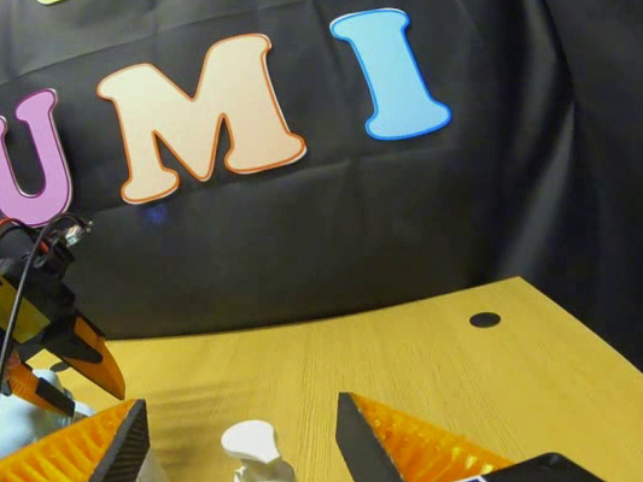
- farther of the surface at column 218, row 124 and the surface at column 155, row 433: the surface at column 218, row 124
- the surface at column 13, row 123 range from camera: 0.594 meters
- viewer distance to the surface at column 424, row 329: 0.653 meters
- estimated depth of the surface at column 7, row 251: 0.658 meters
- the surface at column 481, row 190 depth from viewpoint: 0.716 meters
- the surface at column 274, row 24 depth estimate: 0.633 meters
